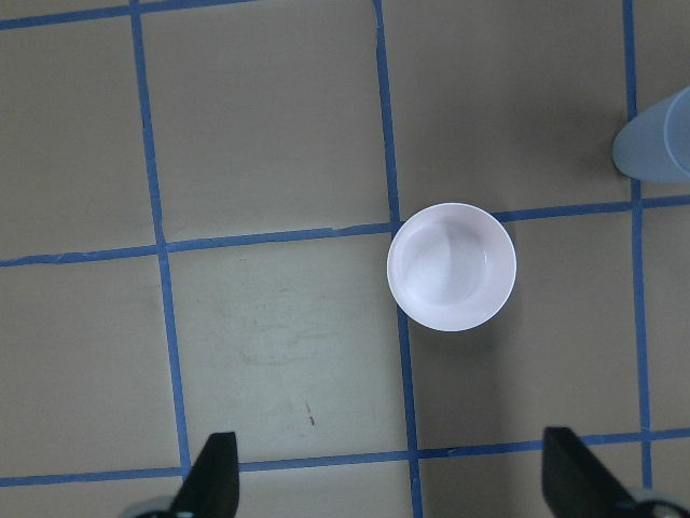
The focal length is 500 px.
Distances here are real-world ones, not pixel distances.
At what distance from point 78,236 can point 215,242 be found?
0.466ft

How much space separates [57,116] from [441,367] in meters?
0.467

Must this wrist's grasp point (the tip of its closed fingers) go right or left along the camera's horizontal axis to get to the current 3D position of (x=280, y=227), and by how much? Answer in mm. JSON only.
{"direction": "left", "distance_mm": 81}

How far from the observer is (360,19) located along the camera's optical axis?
491 mm

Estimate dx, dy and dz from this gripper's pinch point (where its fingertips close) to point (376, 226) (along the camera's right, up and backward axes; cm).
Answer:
(1.7, 9.3, -34.6)

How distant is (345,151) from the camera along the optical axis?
501 mm

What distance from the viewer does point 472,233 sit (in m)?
0.488

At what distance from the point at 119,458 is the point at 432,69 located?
0.517 metres

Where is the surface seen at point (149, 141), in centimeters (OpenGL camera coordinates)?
(-20.1, 12.0, -50.6)

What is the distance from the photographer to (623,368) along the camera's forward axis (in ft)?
1.672

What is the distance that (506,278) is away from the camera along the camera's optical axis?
466 millimetres

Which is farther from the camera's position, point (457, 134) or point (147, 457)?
point (147, 457)

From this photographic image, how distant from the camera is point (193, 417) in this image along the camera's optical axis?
0.526 metres

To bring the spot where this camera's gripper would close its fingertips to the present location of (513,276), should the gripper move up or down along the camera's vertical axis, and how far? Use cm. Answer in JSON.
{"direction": "up", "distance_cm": 4.3}

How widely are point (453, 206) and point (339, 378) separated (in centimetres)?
21.0

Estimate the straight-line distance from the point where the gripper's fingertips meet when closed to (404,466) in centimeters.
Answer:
39.9

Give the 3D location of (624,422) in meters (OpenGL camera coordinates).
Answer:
(0.285, -0.166, -0.514)

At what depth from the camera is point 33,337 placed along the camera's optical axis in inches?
20.64

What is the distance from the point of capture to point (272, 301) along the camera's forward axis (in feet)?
1.689

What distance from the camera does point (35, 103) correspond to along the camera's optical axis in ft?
1.658

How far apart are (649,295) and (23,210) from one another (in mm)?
645

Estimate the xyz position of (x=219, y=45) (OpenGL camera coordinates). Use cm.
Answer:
(-12.8, 21.4, -49.6)

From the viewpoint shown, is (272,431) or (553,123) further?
(272,431)

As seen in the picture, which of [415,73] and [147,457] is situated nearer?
[415,73]

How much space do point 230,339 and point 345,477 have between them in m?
0.189
